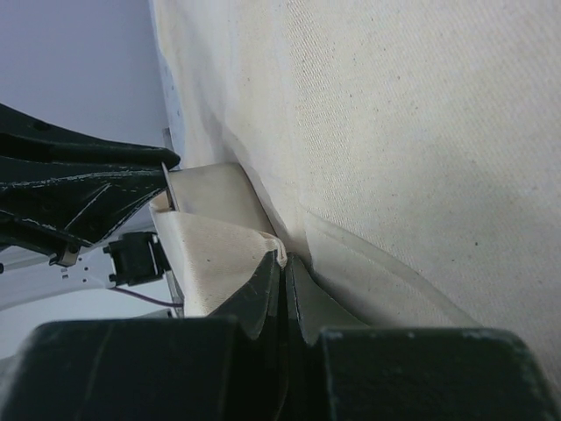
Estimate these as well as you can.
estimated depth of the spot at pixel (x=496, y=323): 2.5 in
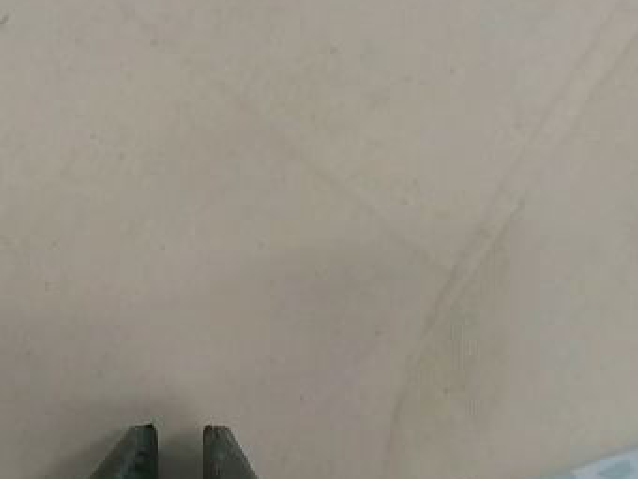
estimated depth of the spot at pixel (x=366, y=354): 6.7 in
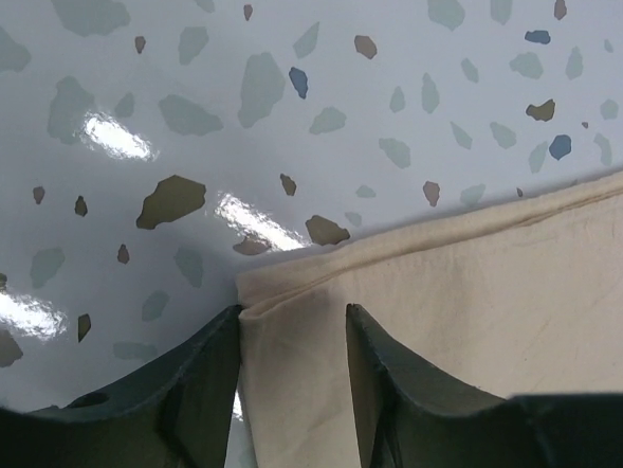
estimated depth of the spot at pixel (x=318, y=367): 6.6 in
